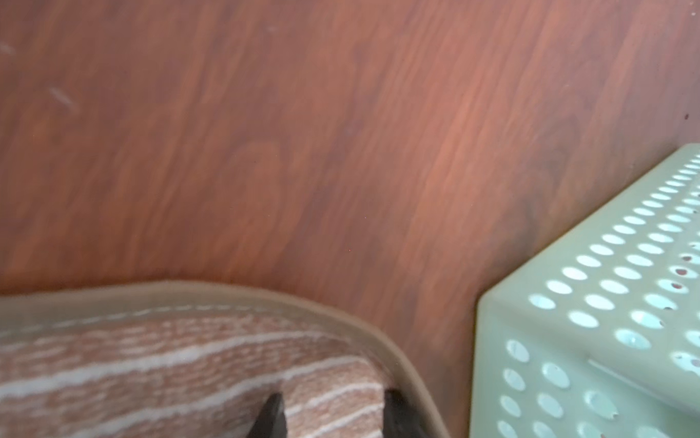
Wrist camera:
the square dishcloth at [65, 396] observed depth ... 6.3 centimeters
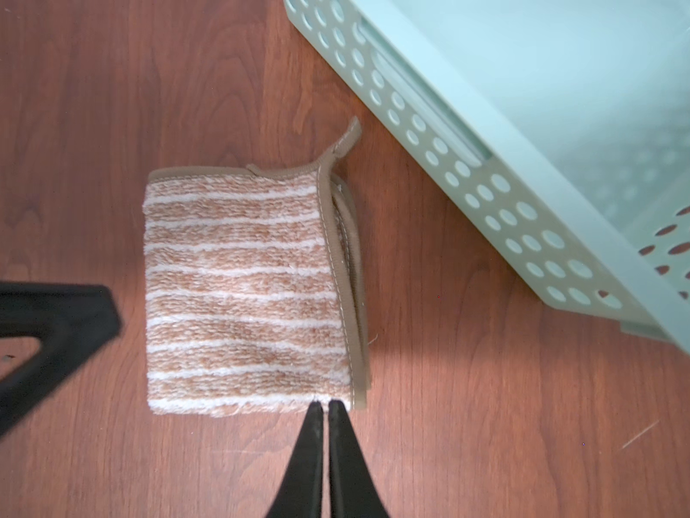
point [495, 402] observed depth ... 16.9 centimeters
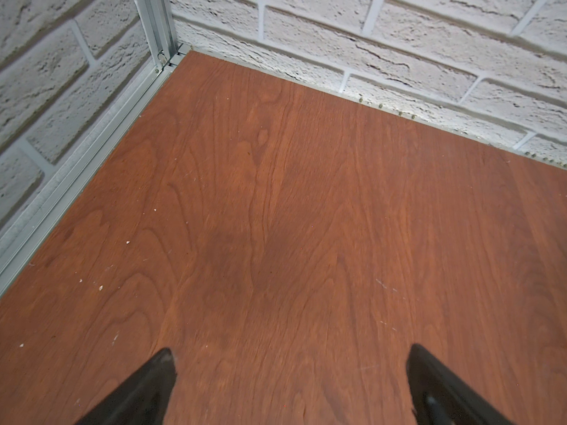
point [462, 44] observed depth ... 30.5 centimeters
